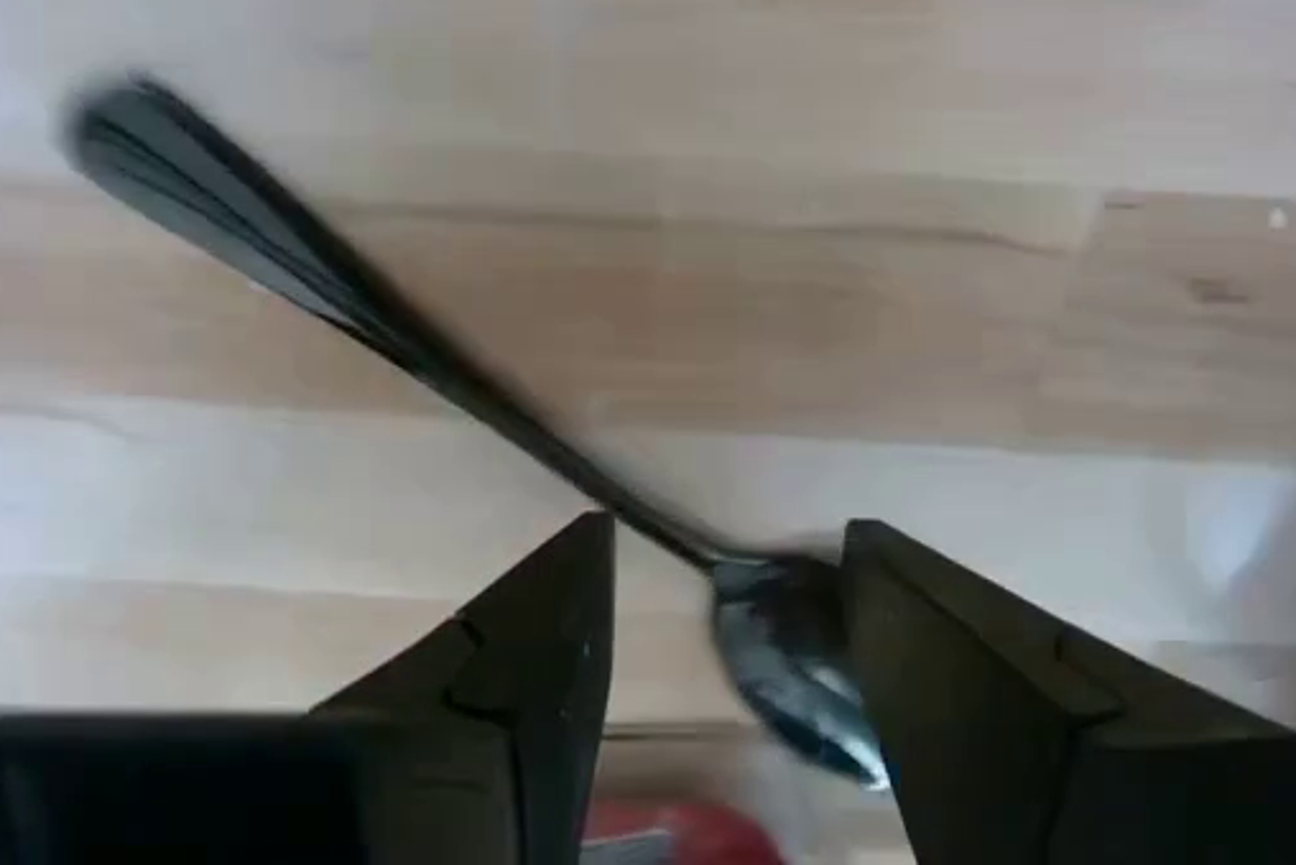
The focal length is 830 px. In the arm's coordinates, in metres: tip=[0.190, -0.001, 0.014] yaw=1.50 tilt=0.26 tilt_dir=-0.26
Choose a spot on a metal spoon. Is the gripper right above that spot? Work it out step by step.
Metal spoon: at (452, 406)
Spot straight below the gripper: (733, 422)
Error right in the image ~ -0.045 m
Error up in the image ~ 0.001 m
Image right, in the arm's axes = (cos(yaw), sin(yaw)) = (cos(1.50), sin(1.50)) = (0.071, 0.997)
Image up, in the arm's axes = (-sin(yaw), cos(yaw)) = (-0.997, 0.071)
Move = error right * image right + error up * image up = -0.045 * (0.071, 0.997) + 0.001 * (-0.997, 0.071) = (-0.004, -0.045) m
Goal = tip + move = (0.190, -0.001) + (-0.004, -0.045) = (0.186, -0.046) m
Distance to move = sqrt((-0.004)**2 + (-0.045)**2) = 0.045 m
Lined up (within 0.02 m)? 0.045 >= 0.02, so no
